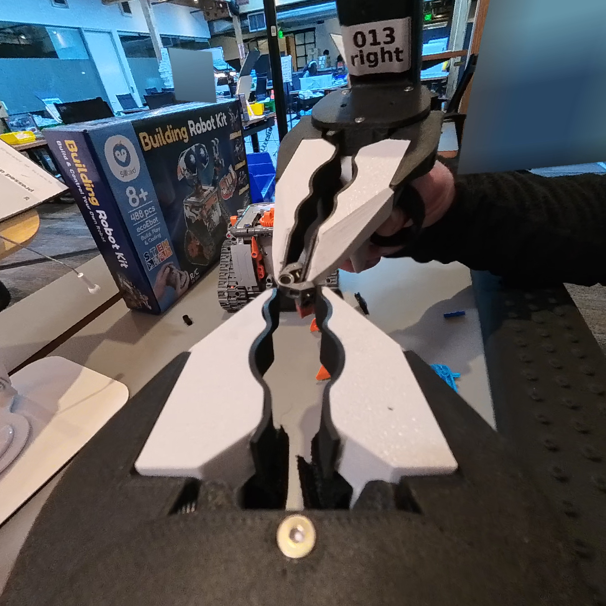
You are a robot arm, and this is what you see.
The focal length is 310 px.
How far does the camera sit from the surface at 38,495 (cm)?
Around 23.6 cm
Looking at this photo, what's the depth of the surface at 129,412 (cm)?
Around 7.3 cm
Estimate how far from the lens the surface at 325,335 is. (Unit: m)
Around 0.103 m
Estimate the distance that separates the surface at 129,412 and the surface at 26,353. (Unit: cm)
Around 44.6 cm
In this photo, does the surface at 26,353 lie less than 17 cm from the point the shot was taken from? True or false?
False
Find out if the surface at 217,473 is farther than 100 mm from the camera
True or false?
False
